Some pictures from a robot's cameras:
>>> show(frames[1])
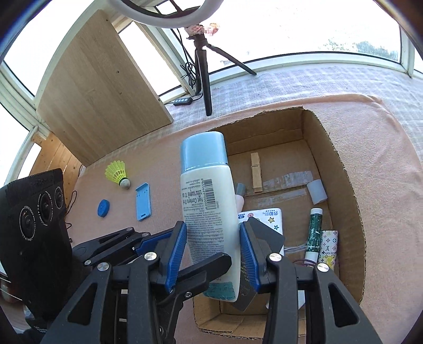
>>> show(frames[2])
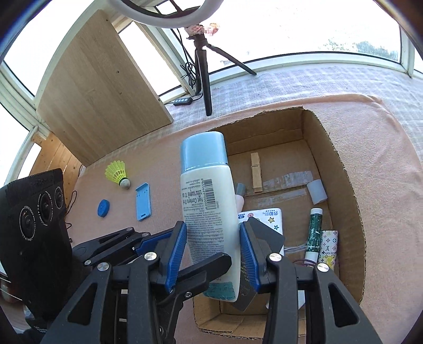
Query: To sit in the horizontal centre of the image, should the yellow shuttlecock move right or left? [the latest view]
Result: Right
